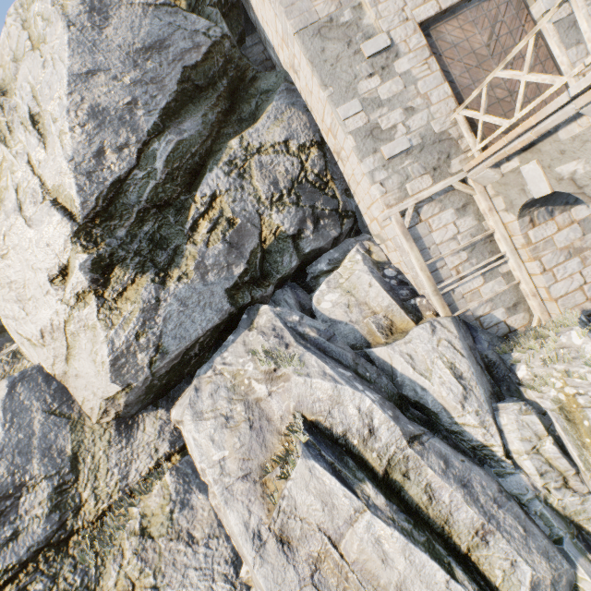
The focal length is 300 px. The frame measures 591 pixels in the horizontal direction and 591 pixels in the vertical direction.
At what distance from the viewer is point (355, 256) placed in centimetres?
935

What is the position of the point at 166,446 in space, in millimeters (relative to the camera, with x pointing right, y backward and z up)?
(-3365, -7719, -3944)

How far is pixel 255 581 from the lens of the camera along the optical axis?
5535 millimetres

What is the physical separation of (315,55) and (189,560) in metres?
12.4

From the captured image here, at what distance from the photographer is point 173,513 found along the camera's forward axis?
6.76 metres

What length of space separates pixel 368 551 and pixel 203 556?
11.6ft

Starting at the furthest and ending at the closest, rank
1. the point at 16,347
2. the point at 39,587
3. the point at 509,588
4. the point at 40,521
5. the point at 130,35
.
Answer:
the point at 16,347, the point at 130,35, the point at 40,521, the point at 39,587, the point at 509,588

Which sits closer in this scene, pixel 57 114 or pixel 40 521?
pixel 40 521

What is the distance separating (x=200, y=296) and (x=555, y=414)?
8459 mm

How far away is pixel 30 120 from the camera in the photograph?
8.14 m

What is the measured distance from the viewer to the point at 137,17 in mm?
8578

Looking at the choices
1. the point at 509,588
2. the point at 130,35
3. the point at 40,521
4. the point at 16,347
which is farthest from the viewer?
the point at 16,347

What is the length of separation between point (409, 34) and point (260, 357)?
927 centimetres

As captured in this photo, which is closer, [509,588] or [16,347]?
[509,588]

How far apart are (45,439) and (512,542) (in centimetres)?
1076

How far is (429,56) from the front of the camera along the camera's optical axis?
7.84 m

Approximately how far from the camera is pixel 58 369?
895 centimetres

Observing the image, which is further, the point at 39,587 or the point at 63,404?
the point at 63,404

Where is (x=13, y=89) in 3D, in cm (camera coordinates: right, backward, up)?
(-969, -1015, 709)

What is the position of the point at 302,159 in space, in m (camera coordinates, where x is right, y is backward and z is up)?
(0.22, -9.34, 4.31)

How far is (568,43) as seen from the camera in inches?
307

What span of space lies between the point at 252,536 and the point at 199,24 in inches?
539

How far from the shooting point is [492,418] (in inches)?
247
